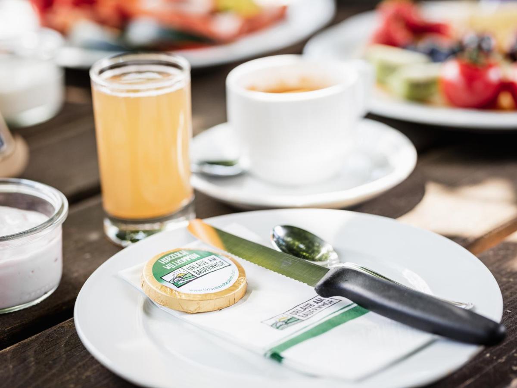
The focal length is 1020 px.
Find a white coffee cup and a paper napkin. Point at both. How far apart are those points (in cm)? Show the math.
White coffee cup: at (295, 117), depth ≈ 74.2 cm
Paper napkin: at (302, 325), depth ≈ 55.6 cm
Offset in the image plane ≈ 12.7 cm
Depth offset = 74.2 - 55.6 = 18.6 cm
Distance = sqrt(offset in the image plane^2 + depth offset^2) = sqrt(12.7^2 + 18.6^2) = 22.5 cm
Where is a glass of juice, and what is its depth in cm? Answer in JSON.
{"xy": [142, 142], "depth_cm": 69.4}
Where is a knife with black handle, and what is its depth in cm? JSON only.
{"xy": [361, 289], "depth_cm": 55.4}
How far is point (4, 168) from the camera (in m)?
0.790
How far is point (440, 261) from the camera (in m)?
0.610
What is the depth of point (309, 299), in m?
0.584
